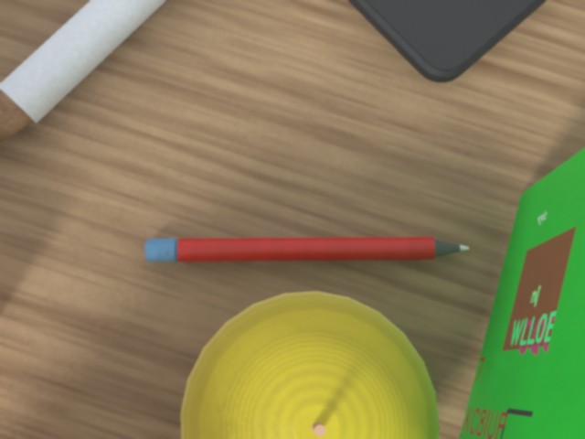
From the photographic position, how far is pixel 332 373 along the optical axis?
168 millimetres

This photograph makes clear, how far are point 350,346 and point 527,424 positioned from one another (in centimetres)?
4.7

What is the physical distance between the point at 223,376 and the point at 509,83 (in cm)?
15.2

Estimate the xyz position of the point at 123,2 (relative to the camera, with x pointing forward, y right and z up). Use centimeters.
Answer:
(23.9, -5.7, 7.4)

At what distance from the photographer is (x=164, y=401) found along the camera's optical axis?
0.744 ft

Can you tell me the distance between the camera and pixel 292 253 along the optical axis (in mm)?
231

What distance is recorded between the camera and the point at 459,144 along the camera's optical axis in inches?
9.80

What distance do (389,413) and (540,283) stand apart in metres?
0.060

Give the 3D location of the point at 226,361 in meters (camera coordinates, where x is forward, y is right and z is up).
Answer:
(0.176, -0.017, -0.036)

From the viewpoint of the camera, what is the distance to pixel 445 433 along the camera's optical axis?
0.745 feet

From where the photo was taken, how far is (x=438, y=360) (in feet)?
0.762

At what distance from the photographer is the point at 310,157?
246 millimetres

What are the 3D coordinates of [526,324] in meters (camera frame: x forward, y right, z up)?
(0.197, 0.065, -0.029)

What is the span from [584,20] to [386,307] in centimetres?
13.1

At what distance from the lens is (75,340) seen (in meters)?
0.230

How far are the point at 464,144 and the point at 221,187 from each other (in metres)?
0.087

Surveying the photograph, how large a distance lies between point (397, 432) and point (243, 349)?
0.138 ft

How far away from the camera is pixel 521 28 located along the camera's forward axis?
10.21 inches
